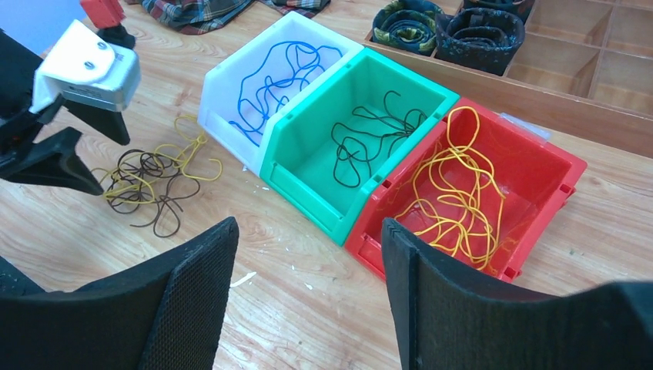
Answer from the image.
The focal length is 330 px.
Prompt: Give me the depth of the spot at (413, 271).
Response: Estimated at 9.7 cm.

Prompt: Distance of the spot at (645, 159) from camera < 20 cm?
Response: nope

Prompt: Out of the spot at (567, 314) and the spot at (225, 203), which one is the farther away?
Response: The spot at (225, 203), by depth.

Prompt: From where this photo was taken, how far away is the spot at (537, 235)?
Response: Around 24.9 cm.

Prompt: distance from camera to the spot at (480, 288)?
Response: The spot at (480, 288) sits about 7.2 cm away.

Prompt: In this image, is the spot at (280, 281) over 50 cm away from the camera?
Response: nope

